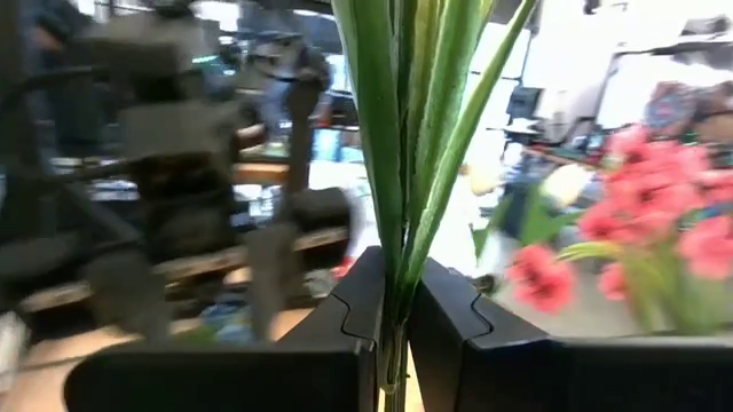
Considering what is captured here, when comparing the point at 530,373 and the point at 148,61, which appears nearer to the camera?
the point at 530,373

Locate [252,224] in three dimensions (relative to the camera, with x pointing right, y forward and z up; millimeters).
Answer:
(-66, 221, -13)

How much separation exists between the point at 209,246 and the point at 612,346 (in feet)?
0.69

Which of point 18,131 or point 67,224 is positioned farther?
point 67,224

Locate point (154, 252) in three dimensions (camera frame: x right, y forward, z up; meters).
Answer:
(-0.116, 0.205, -0.028)

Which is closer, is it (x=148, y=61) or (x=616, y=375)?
(x=616, y=375)

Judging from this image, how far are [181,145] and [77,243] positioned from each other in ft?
0.25

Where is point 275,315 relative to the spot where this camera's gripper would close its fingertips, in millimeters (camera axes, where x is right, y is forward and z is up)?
(-57, 85, -40)

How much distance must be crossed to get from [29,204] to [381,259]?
1.843ft

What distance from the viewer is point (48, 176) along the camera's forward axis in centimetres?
46.2

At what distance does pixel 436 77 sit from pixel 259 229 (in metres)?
0.14

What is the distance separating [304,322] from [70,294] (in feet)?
0.62

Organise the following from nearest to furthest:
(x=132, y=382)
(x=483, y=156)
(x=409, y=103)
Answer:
(x=132, y=382)
(x=409, y=103)
(x=483, y=156)

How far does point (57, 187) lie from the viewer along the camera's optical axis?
0.47 m

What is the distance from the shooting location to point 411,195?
0.310ft

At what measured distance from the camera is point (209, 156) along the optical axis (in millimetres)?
193

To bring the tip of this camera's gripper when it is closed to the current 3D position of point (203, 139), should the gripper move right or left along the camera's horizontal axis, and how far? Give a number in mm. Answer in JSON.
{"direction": "left", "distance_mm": 94}

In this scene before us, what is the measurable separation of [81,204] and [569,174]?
1.945 feet

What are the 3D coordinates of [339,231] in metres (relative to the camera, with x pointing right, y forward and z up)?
(-0.015, 0.235, -0.018)

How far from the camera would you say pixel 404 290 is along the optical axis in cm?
9.1

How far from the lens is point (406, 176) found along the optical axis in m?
0.10

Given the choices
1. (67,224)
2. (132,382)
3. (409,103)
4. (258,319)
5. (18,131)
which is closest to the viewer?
(132,382)

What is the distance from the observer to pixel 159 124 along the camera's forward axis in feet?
0.62

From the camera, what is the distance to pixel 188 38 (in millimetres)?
207

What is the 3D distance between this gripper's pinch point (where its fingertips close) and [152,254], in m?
0.16

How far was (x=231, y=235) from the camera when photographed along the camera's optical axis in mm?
216

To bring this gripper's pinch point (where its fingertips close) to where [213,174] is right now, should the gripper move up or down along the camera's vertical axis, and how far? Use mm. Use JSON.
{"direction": "up", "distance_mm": 34}
